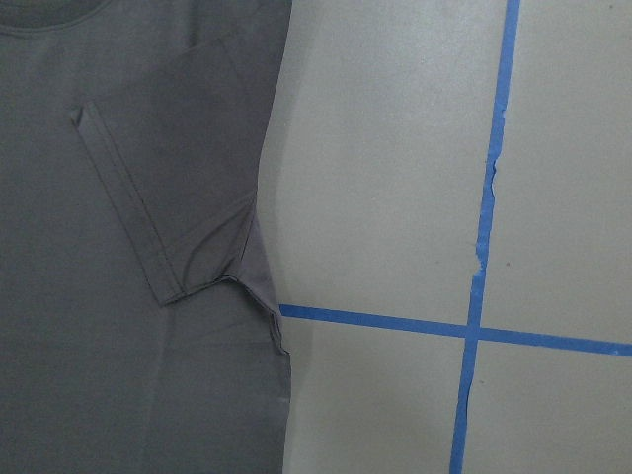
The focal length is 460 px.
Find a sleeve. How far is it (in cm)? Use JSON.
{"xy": [174, 138], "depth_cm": 36.7}
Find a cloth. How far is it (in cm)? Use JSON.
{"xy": [145, 364], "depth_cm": 36.7}
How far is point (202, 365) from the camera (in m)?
0.366
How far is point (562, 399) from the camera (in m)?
0.355
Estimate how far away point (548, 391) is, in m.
0.356
